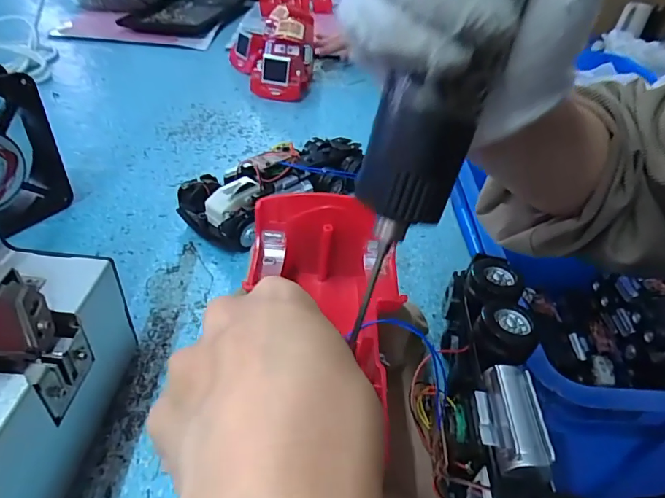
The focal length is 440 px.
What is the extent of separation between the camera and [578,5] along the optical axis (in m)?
0.138

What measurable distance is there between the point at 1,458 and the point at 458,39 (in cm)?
21.7

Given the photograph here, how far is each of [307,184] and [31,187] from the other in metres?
0.228

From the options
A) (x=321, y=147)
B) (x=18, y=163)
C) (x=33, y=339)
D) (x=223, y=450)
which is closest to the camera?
(x=223, y=450)

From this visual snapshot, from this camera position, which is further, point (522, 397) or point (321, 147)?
point (321, 147)

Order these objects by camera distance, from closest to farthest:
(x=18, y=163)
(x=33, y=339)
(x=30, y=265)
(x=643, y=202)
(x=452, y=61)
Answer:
(x=452, y=61) < (x=33, y=339) < (x=30, y=265) < (x=643, y=202) < (x=18, y=163)

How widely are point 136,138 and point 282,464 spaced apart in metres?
0.487

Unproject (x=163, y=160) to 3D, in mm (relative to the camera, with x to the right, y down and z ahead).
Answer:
(-181, -95, 477)

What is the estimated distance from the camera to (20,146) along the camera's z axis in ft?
1.138

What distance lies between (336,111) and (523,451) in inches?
20.83

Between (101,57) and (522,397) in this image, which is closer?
(522,397)

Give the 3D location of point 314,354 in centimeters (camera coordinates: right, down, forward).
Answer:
(-0.5, 3.1, 13.1)

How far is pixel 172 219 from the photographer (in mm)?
400

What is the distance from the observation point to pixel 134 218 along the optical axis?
398 millimetres

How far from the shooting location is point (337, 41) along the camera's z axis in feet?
2.537

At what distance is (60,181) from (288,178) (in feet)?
0.641

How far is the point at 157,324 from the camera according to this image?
0.309 m

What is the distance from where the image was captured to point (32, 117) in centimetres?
34.6

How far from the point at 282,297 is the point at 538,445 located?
12.4cm

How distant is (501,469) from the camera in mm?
185

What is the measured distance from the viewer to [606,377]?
0.682m

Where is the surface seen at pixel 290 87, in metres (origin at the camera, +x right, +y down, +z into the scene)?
(-0.060, -0.228, 0.624)

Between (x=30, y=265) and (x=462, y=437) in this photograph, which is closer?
(x=462, y=437)
